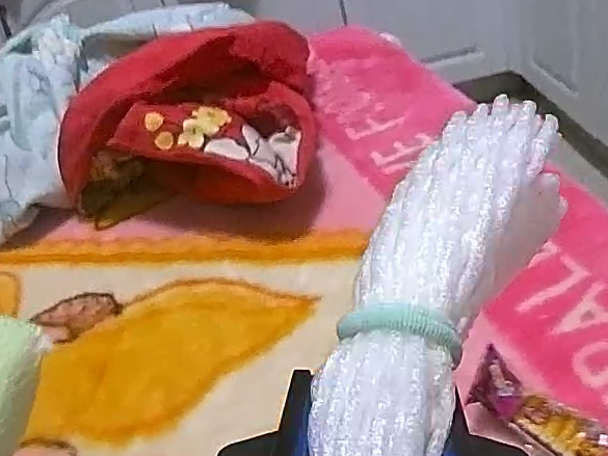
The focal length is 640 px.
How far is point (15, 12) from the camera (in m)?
1.277
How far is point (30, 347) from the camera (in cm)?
17.8
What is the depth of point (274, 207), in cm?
46.9
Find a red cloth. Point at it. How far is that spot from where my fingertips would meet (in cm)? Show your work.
Where the fingertips would meet: pixel (377, 411), depth ≈ 12.9 cm
Red cloth: pixel (212, 105), depth ≈ 45.4 cm
Forward = object depth − fingertip depth = 45.4 − 12.9 = 32.5 cm
Right of the fingertips ≈ -11.8 cm
Down from the fingertips ≈ -13.2 cm
Total distance = √(forward² + right² + down²) = √(32.5² + (-11.8)² + (-13.2)²) = 37.0 cm
